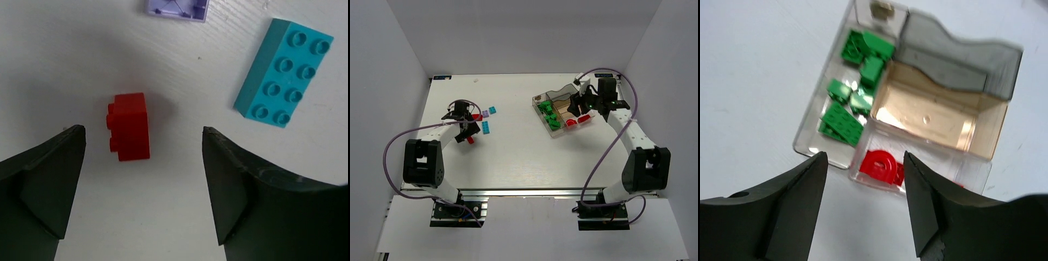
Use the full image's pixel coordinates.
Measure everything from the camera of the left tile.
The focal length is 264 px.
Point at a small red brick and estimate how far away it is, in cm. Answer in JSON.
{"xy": [128, 125], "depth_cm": 15.1}
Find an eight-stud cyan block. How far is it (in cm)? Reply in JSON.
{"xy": [284, 81], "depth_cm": 16.2}
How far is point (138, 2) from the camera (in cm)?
15.4
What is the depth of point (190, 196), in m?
0.215
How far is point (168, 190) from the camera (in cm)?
21.1
